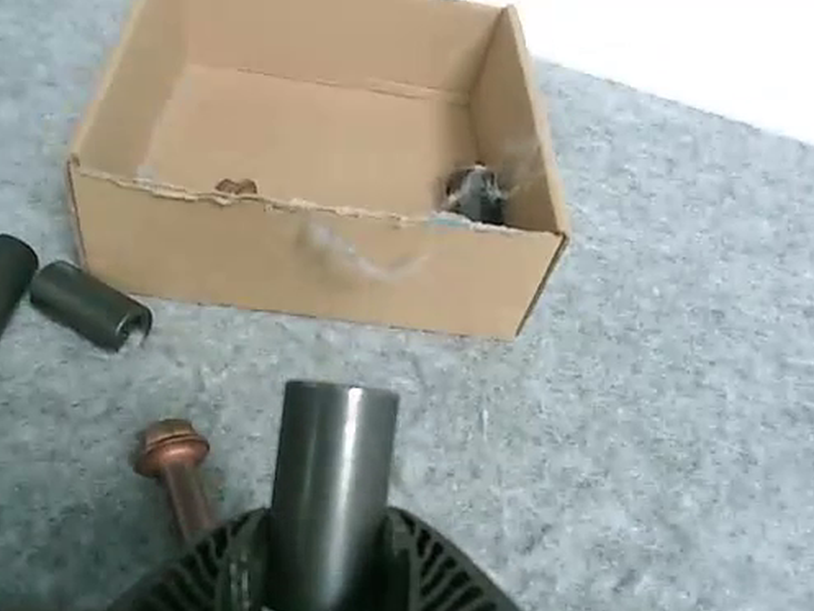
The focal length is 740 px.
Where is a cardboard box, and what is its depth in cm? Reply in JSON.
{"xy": [348, 102], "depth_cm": 34.4}
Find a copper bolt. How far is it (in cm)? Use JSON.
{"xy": [169, 452], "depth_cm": 20.2}
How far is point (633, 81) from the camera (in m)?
0.408
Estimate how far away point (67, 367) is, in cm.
22.8
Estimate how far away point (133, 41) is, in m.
0.260
